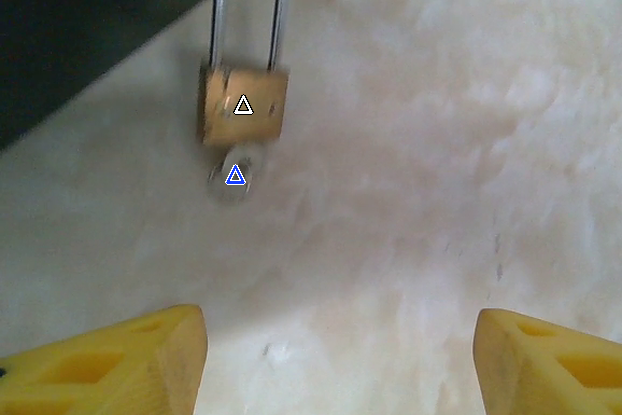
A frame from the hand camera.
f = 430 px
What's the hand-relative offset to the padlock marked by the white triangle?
Left by 3.3cm, up by 3.0cm, forward by 6.9cm
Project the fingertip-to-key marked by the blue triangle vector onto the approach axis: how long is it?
7.4cm
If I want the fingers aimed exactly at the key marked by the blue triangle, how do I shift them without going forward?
Left by 4.0cm, up by 0.2cm
